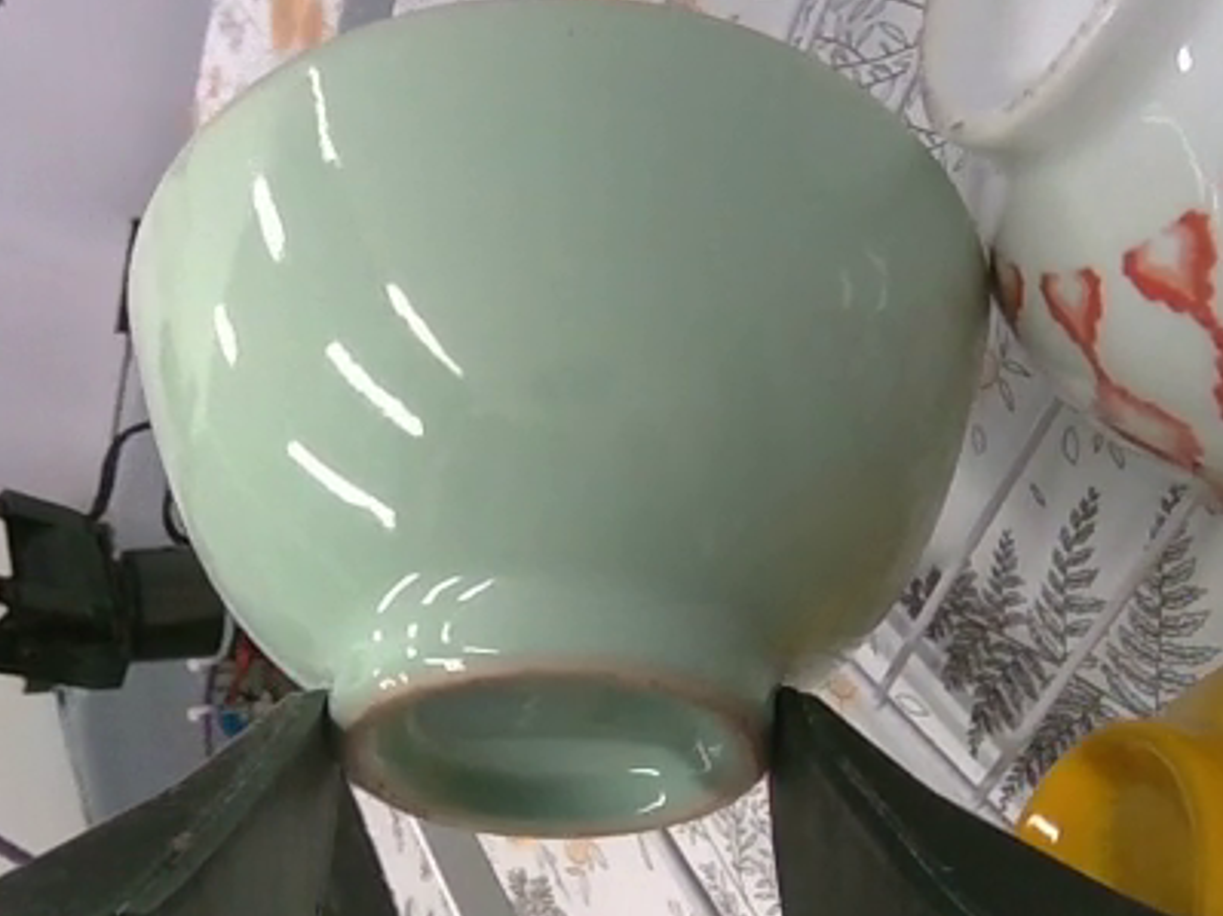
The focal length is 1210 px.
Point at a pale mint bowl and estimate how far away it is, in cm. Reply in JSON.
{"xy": [537, 338], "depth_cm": 11.9}
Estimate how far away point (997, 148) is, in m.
0.14
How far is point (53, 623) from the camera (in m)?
0.58
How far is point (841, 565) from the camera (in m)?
0.14
